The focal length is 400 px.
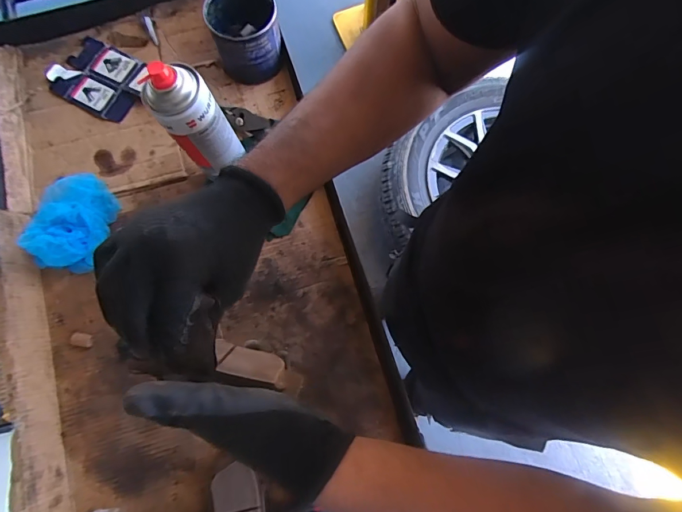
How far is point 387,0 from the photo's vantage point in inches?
61.61

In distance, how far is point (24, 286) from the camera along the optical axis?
1.746 feet

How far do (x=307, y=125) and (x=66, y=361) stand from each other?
1.535 feet

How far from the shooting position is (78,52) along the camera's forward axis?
651 mm

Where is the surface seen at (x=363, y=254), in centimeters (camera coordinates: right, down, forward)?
(7.7, -0.5, 137.8)

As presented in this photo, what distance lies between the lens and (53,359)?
53.5 centimetres

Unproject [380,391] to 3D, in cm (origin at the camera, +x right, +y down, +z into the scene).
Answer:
(5.2, 17.9, 52.4)

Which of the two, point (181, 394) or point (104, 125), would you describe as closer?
point (181, 394)

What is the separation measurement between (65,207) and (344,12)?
1.459 meters

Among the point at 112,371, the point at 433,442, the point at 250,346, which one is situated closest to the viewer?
the point at 250,346

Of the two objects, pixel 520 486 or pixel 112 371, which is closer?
pixel 520 486

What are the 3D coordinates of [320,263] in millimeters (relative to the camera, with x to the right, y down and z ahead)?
(-30, 11, 570)

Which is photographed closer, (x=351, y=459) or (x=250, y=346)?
(x=351, y=459)

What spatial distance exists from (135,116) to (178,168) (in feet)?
0.369

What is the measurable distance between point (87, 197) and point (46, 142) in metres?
0.132

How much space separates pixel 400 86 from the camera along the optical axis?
346mm

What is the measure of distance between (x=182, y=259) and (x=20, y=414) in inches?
15.65

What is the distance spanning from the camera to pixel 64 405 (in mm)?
516

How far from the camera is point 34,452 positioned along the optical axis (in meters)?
0.470

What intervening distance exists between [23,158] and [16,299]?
8.88 inches

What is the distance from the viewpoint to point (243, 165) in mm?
320

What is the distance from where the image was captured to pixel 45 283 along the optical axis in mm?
553

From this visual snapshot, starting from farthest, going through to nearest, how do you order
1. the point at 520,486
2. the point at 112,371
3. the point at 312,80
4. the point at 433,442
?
1. the point at 312,80
2. the point at 433,442
3. the point at 112,371
4. the point at 520,486
